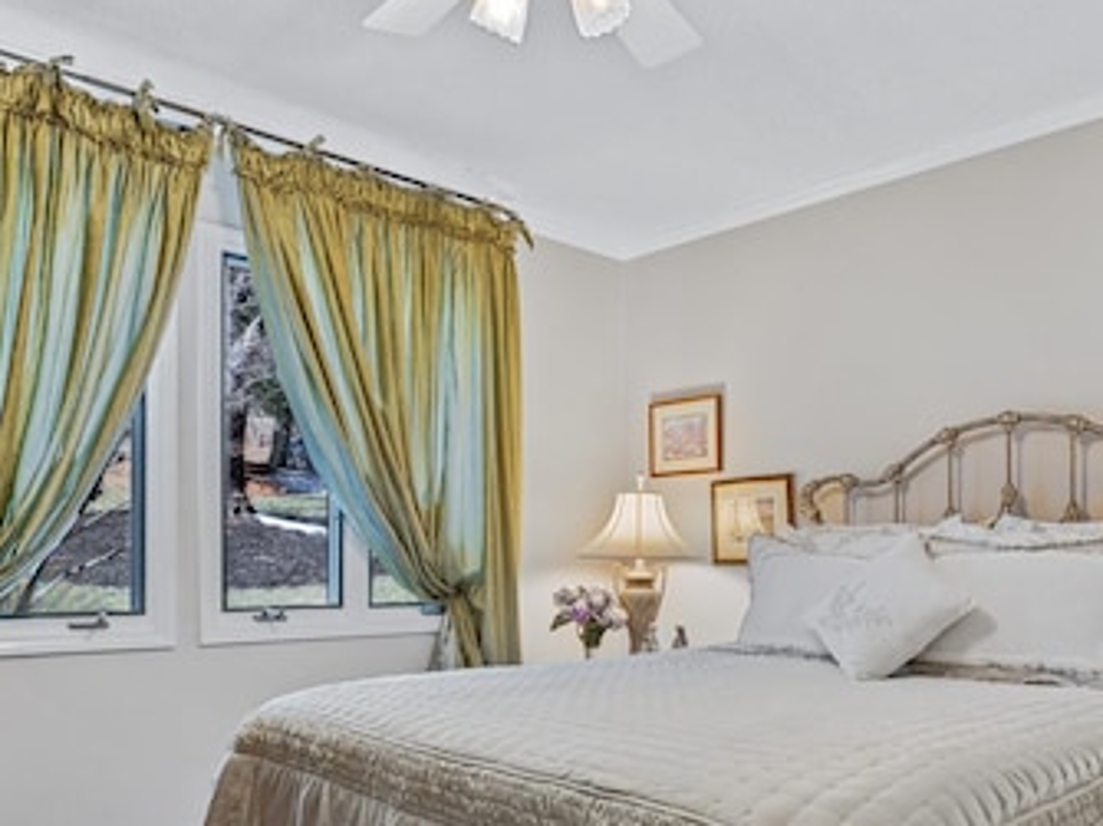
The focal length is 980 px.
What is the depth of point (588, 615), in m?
3.963
